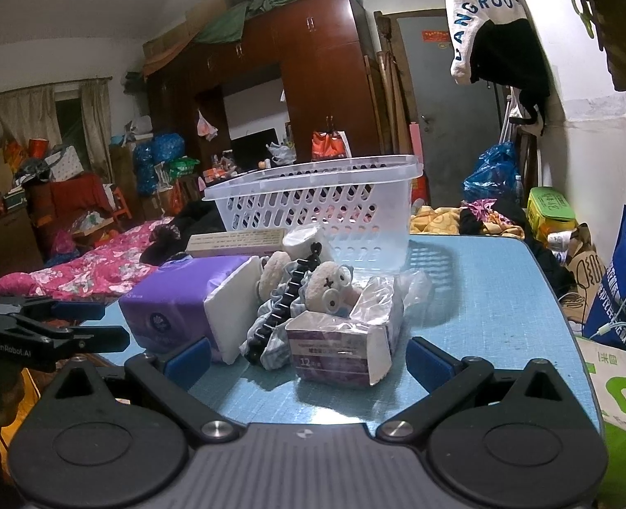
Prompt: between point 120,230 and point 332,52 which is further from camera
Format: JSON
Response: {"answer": "point 120,230"}

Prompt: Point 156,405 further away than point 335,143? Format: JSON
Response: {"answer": false}

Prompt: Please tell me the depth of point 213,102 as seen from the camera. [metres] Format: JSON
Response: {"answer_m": 3.12}

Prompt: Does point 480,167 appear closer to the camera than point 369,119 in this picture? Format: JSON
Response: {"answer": true}

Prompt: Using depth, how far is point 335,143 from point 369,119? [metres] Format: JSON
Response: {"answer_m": 0.35}

